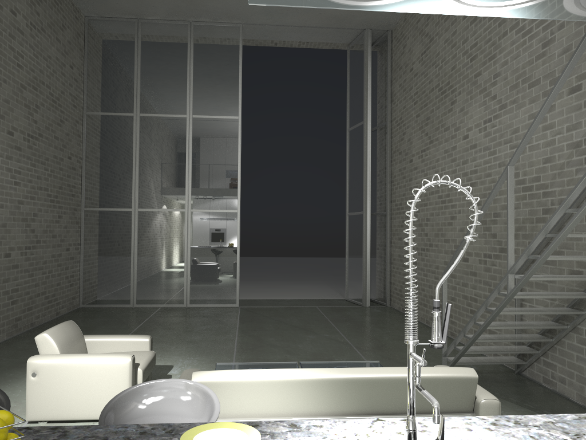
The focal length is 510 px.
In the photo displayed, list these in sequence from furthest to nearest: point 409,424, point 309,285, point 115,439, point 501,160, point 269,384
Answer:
1. point 309,285
2. point 501,160
3. point 269,384
4. point 115,439
5. point 409,424

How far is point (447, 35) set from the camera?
796cm

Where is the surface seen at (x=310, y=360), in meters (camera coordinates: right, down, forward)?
(0.21, 1.73, 6.24)

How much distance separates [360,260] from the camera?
36.4 ft

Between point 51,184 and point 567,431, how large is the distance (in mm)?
8950

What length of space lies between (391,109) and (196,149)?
14.1 feet

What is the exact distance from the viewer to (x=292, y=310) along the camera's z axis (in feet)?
33.5

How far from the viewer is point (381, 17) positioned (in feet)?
34.2

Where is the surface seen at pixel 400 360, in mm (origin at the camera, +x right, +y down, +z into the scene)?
(1333, 1739, 6306)

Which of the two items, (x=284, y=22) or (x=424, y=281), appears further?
(x=284, y=22)

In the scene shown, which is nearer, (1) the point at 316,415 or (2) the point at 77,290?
(1) the point at 316,415

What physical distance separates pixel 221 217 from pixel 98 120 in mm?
3207

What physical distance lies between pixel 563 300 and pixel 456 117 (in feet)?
11.5

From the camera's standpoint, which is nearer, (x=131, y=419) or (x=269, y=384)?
(x=131, y=419)

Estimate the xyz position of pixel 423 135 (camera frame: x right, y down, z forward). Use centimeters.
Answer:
(232, -150, 900)

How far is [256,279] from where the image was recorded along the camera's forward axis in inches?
670

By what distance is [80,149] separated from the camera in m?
10.4

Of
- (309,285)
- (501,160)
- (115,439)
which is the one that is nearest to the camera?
(115,439)

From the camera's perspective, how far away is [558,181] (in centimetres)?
507

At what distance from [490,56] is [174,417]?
20.2ft

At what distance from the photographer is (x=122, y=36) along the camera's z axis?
10.6 m

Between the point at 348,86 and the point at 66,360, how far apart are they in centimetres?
944

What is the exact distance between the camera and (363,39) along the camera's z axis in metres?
11.1
